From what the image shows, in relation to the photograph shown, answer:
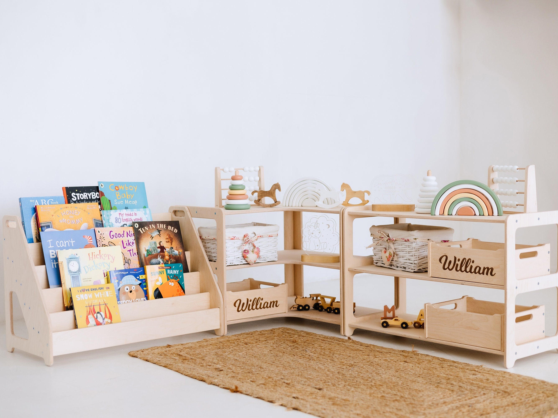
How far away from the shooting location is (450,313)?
294 cm

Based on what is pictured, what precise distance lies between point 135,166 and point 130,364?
1872mm

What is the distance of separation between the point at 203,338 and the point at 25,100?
201cm

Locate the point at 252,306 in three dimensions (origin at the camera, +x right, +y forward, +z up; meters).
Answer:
(-0.16, 3.62, -0.60)

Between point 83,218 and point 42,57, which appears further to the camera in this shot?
point 42,57

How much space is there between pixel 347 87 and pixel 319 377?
12.0 ft

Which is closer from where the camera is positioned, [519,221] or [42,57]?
[519,221]

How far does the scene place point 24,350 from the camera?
3.09 meters

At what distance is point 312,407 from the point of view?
7.46ft

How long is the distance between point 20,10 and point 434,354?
11.1ft

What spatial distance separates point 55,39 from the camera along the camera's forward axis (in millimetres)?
4067

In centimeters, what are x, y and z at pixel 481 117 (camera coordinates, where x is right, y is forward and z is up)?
(226, 655, 101)

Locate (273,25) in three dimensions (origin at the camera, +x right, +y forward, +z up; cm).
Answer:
(-5, 518, 162)

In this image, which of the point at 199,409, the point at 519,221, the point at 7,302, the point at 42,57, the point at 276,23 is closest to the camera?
the point at 199,409

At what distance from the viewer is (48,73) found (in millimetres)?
4044

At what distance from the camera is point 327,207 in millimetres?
3644

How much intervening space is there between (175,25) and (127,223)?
191cm

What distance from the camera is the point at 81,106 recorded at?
418cm

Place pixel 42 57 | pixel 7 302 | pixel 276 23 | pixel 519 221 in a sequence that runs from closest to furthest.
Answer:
pixel 519 221
pixel 7 302
pixel 42 57
pixel 276 23

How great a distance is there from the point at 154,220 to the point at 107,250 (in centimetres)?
51

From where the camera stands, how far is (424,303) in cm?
324

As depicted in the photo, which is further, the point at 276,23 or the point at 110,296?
the point at 276,23

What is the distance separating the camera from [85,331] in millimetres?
2975
